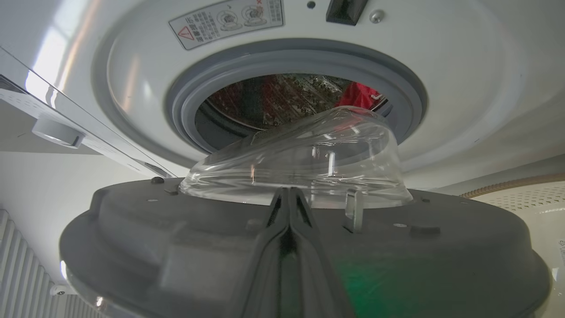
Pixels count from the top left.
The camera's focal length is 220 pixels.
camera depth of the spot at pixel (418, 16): 11.3 centimeters
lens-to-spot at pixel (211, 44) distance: 14.0 centimeters
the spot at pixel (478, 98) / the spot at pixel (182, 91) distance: 25.5 centimeters
